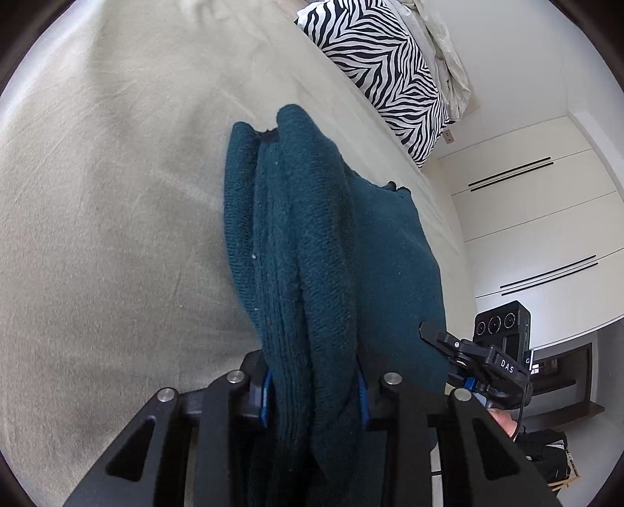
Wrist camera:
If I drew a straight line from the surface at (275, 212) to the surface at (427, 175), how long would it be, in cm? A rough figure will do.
Close to 81 centimetres.

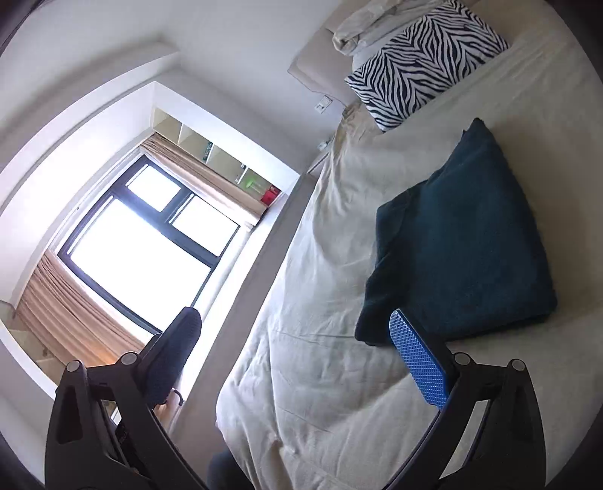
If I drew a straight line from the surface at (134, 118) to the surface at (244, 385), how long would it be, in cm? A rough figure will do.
Close to 257 centimetres.

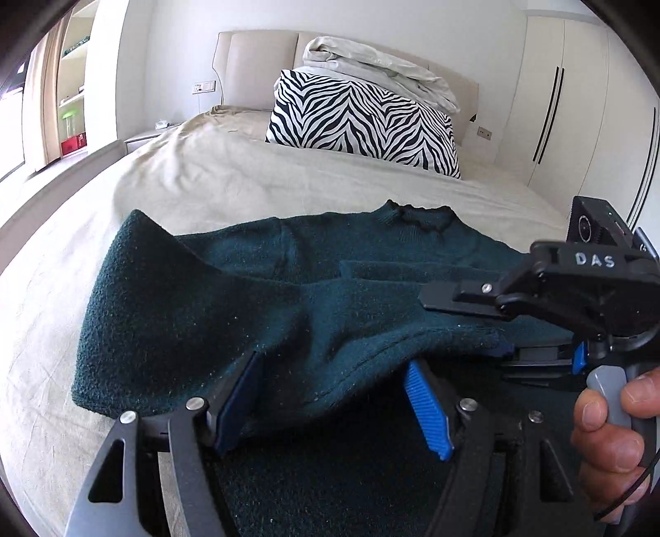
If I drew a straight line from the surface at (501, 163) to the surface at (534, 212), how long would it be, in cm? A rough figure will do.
Close to 175 centimetres.

